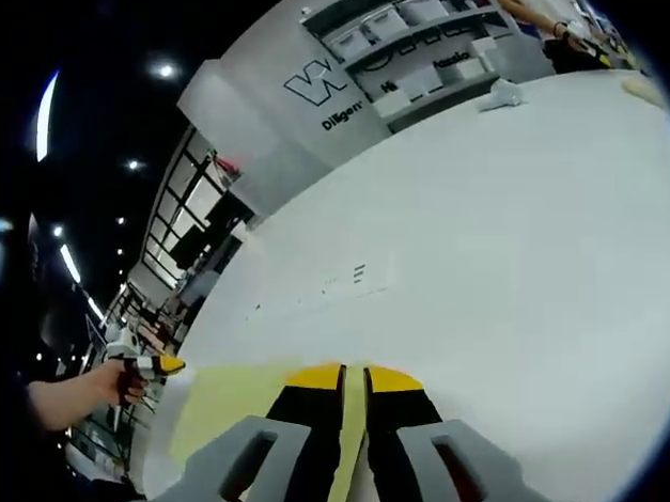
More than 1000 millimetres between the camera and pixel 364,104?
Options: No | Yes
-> Yes
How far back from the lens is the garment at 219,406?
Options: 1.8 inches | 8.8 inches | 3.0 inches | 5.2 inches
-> 8.8 inches
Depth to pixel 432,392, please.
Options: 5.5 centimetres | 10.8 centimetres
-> 10.8 centimetres
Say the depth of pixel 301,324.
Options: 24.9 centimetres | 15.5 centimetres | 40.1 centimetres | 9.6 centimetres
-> 24.9 centimetres
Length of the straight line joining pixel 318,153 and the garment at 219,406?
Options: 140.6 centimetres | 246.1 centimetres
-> 246.1 centimetres
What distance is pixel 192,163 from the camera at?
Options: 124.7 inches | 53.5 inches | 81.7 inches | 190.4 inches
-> 124.7 inches
